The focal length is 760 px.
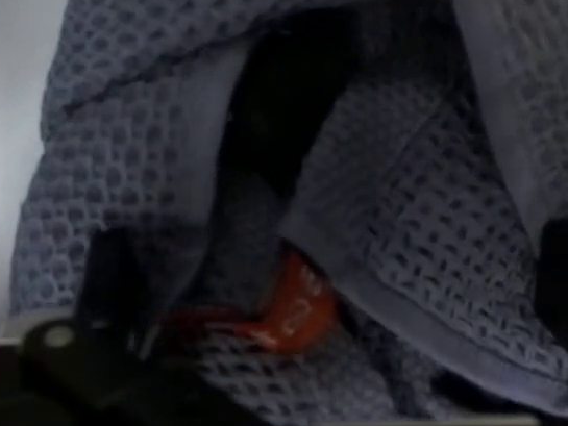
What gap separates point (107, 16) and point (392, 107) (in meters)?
0.06

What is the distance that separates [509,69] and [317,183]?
42 millimetres

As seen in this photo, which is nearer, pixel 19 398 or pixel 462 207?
pixel 19 398

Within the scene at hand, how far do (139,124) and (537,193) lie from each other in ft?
0.26

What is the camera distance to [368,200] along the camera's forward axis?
16.2cm

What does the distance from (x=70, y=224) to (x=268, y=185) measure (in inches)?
1.69

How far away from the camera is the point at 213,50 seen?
0.14m

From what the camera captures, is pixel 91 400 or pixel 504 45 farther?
pixel 504 45

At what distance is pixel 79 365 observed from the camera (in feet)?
0.33

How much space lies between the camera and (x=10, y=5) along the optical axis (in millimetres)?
170

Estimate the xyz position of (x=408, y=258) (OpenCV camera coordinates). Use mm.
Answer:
(25, 9, 163)

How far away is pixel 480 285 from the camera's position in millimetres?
163

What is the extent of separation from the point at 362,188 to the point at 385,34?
0.106ft

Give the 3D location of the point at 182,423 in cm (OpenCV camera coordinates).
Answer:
(-1.2, 2.4, 8.8)

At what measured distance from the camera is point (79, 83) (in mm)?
145

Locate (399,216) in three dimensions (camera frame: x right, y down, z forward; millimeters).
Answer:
(24, 1, 163)

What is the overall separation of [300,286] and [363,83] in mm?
45

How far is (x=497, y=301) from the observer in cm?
16.4

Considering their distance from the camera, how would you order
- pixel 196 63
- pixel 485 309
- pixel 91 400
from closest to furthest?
pixel 91 400, pixel 196 63, pixel 485 309

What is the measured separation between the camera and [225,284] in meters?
0.16

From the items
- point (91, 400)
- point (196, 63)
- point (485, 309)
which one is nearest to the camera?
point (91, 400)

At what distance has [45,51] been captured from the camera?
0.18 metres

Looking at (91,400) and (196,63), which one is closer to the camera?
(91,400)
